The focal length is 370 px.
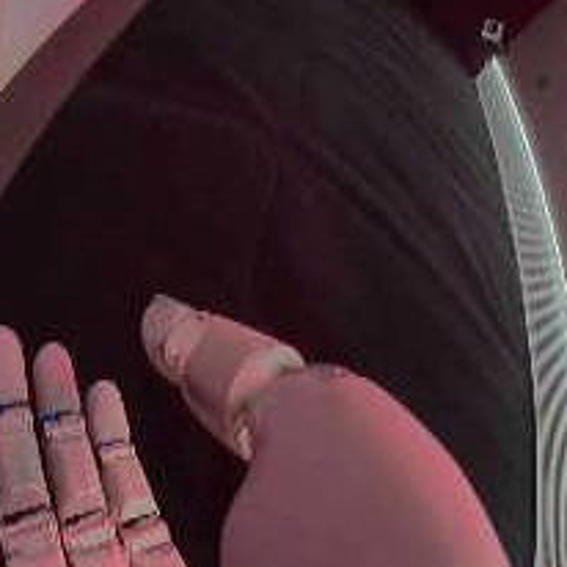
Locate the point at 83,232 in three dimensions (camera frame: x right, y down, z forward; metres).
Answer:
(-0.153, -0.040, 0.269)

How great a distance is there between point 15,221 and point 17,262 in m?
0.030

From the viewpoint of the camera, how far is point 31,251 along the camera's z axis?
0.784 feet

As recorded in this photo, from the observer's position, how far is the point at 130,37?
0.376m

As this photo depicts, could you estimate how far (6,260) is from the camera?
22.7 cm

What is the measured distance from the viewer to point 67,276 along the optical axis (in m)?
0.249

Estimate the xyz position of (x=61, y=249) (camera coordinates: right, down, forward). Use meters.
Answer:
(-0.165, -0.030, 0.254)

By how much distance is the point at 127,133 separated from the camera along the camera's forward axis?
12.86 inches

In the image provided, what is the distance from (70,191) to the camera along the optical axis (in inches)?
10.78

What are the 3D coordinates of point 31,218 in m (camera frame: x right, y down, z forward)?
(-0.189, -0.052, 0.248)

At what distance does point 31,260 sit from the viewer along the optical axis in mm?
237

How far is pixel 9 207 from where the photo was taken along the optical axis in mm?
241

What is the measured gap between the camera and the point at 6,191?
0.244 m
